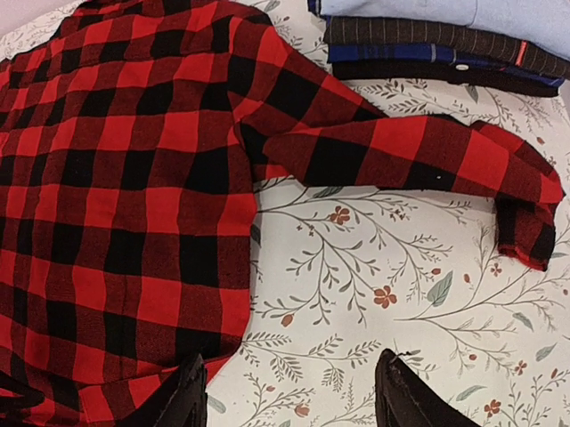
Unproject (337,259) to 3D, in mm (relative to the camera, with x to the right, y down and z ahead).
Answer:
(41, 38, 237)

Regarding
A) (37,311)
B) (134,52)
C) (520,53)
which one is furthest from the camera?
(134,52)

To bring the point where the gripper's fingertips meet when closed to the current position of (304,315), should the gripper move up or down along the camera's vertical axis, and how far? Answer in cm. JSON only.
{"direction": "down", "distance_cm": 2.9}

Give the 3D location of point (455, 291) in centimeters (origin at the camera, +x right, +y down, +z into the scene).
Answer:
(14.2, 6.7, 22.3)

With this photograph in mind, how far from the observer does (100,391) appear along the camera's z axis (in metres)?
0.22

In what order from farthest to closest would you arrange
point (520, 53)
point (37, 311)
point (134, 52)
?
1. point (134, 52)
2. point (37, 311)
3. point (520, 53)

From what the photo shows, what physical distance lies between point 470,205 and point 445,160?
59mm

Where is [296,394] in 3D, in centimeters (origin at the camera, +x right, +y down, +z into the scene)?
(0.8, 14.7, 21.5)

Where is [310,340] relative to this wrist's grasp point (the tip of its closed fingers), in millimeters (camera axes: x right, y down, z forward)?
(17, 49, 131)

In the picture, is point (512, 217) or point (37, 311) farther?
point (37, 311)

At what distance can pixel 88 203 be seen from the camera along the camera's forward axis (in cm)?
25.9

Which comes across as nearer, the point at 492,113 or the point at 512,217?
the point at 512,217

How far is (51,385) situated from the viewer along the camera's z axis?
218 mm

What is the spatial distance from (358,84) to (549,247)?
244 millimetres

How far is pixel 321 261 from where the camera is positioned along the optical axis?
237mm

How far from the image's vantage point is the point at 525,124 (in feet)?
0.82

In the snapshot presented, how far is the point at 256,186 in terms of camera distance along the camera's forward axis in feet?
0.83

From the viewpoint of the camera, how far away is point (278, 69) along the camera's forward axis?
0.819 feet

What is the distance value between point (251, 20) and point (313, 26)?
7.2cm

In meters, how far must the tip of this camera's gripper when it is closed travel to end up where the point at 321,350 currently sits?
0.14

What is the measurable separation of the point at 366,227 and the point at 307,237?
4.8cm

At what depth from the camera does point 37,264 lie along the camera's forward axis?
24.6cm

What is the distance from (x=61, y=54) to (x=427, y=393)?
19.67 inches

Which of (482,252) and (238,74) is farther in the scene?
(238,74)

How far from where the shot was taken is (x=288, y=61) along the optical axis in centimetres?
24.4

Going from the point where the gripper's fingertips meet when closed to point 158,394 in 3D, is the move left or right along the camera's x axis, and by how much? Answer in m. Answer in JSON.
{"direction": "left", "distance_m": 0.035}

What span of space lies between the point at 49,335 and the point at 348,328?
0.978 ft
